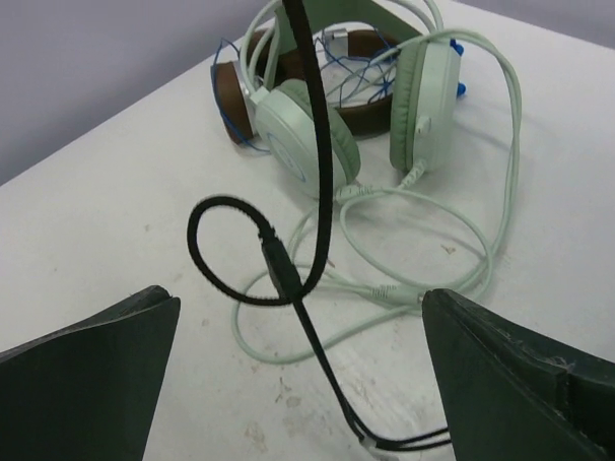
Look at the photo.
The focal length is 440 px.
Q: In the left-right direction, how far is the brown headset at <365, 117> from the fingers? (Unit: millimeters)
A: Probably 59 millimeters right.
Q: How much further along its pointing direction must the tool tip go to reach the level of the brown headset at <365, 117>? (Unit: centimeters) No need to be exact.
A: Approx. 27 centimeters.
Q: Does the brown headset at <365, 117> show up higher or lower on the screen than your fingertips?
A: In the shot, the brown headset at <365, 117> appears higher than the fingertips.
